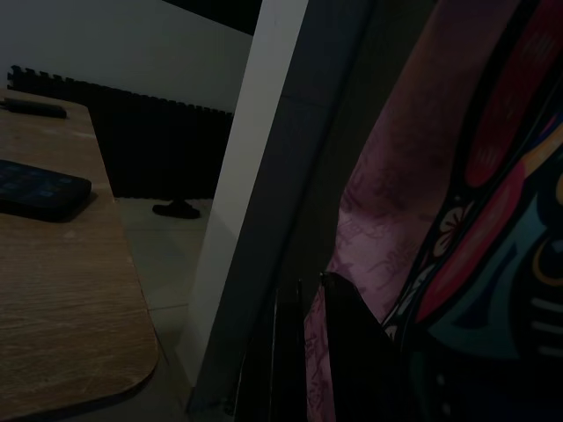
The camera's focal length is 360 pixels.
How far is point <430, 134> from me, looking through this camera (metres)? around 0.188 metres
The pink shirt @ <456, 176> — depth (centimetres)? around 18.4 centimetres
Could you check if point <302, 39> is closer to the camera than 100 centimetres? yes
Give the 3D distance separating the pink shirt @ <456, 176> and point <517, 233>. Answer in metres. around 0.053 metres
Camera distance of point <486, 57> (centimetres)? around 17.2 centimetres
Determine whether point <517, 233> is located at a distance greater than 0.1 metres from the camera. yes
